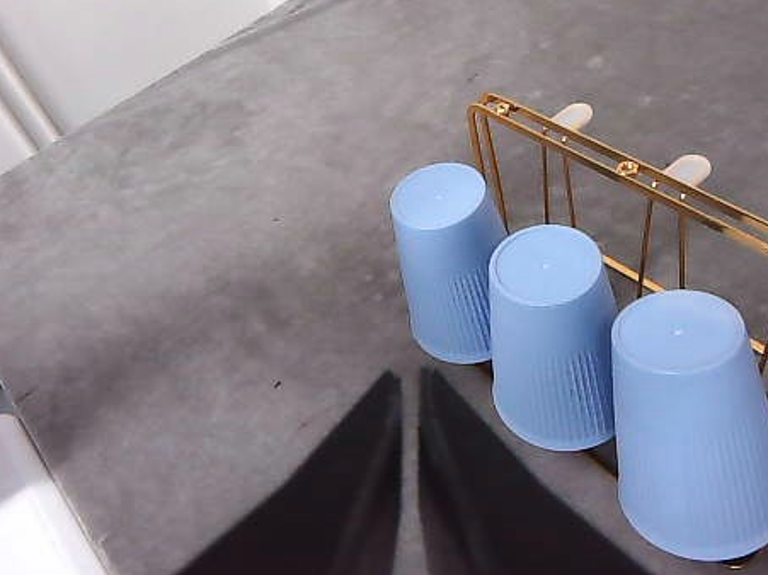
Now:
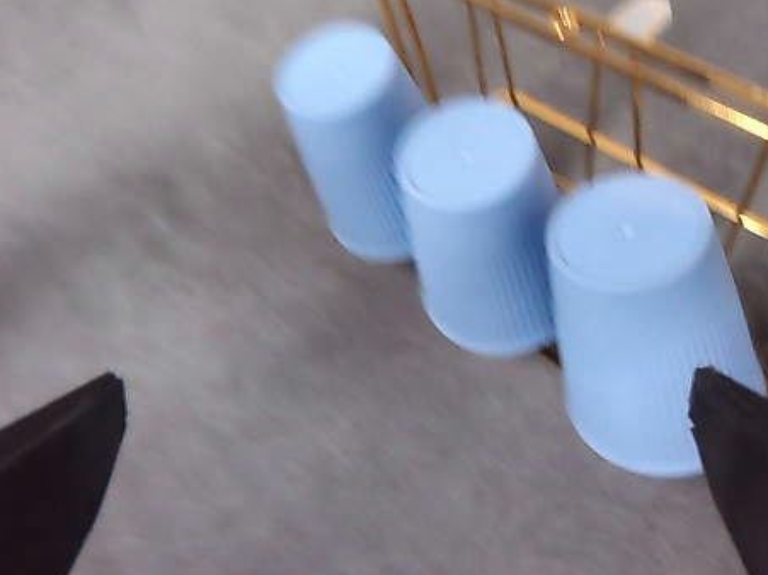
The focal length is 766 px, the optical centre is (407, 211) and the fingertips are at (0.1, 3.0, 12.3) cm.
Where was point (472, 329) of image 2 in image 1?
[539, 424]
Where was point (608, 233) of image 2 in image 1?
[662, 331]
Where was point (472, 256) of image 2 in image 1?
[545, 349]
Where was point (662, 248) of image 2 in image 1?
[705, 344]
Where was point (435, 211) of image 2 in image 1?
[517, 305]
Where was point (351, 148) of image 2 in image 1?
[445, 258]
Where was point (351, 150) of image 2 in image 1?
[445, 260]
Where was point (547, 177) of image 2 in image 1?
[609, 293]
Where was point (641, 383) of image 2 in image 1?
[688, 465]
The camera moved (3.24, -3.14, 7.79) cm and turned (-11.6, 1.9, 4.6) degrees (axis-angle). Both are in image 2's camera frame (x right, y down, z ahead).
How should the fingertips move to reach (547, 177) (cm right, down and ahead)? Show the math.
Match in image 1: (609, 293)
Lens distortion: small
Without the rotation = (609, 293) rotated by (11.6, -1.9, -4.6) degrees = (582, 122)
Disparity in y = 122 − 177 = -55 px
Pixels from centre = 122 − 211 = -89 px
Depth = (focal length × move down − pixels from centre × move ahead) ÷ disparity = (766 × (-3.14) − (-89) × 7.79) ÷ (-55) = (-2405.24 − (-693.31)) ÷ (-55) = -1711.93 ÷ (-55) = 31.1 cm
Right of the camera = (x − centre x) × depth ÷ focal length = (547 − 407) × 31.1 ÷ 766 = 5.7 cm
Down from the camera = (y − centre y) × depth ÷ focal length = (177 − 211) × 31.1 ÷ 766 = -1.4 cm
Offset = (right, down, depth) − fingertips = (5.7, -1.4, 31.1) − (0.1, 3.0, 12.3) = (5.6, -4.4, 18.8) cm
Would closing now pinch that exact spot? no
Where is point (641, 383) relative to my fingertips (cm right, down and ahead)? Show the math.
Match in image 1: (688, 465)
Lens distortion: small
Without the rotation = (688, 465) rotated by (11.6, -1.9, -4.6) degrees = (661, 279)
Disparity in y = 279 − 383 = -104 px
Pixels from centre = 279 − 211 = 68 px
Depth = (focal length × move down − pixels from centre × move ahead) ÷ disparity = (766 × (-3.14) − 68 × 7.79) ÷ (-104) = (-2405.24 − 529.72) ÷ (-104) = -2934.96 ÷ (-104) = 28.2 cm
Right of the camera = (x − centre x) × depth ÷ focal length = (641 − 407) × 28.2 ÷ 766 = 8.6 cm
Down from the camera = (y − centre y) × depth ÷ focal length = (383 − 211) × 28.2 ÷ 766 = 6.3 cm
Offset = (right, down, depth) − fingertips = (8.6, 6.3, 28.2) − (0.1, 3.0, 12.3) = (8.5, 3.3, 15.9) cm
Would closing now pinch that exact spot? no
